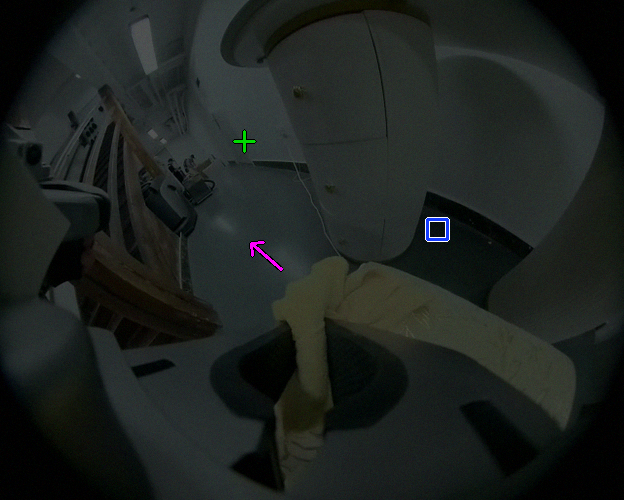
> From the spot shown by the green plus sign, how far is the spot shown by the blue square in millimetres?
2478
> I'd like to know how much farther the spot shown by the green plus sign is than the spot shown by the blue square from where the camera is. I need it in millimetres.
1189
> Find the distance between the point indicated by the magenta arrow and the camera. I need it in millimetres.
938
